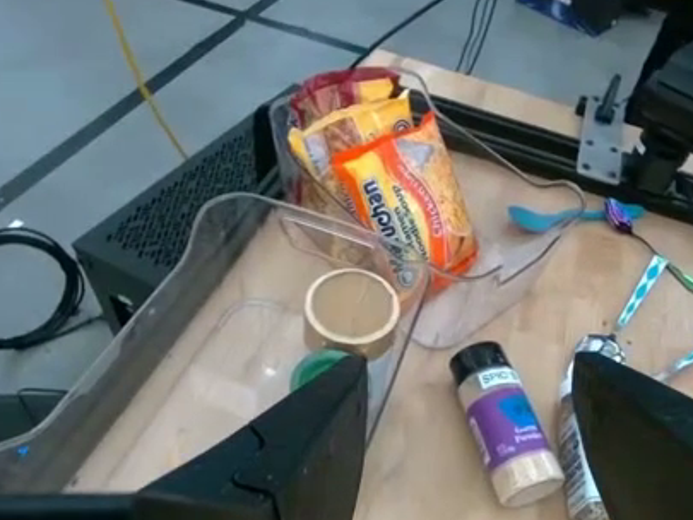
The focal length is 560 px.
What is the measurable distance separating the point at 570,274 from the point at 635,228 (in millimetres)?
122

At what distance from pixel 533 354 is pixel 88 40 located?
2.434m

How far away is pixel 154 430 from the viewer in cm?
40.1

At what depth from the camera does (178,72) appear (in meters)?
2.238

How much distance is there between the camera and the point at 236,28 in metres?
2.517

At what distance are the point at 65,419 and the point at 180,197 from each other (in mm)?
604

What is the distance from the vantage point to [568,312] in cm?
49.1

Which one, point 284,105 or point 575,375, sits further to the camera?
point 284,105

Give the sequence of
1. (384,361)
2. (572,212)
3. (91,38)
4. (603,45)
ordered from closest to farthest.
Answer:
1. (384,361)
2. (572,212)
3. (91,38)
4. (603,45)

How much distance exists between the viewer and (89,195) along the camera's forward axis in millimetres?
1757

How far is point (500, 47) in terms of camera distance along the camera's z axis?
2625 mm

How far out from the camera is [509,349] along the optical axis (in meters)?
0.460

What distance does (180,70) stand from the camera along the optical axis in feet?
7.378

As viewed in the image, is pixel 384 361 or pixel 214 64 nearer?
pixel 384 361

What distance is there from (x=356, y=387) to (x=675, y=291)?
536 mm

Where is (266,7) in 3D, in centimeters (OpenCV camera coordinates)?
(-36.3, -117.1, 265.7)

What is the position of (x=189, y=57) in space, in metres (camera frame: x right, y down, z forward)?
(-0.621, -0.813, 2.330)

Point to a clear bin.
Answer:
(312, 180)
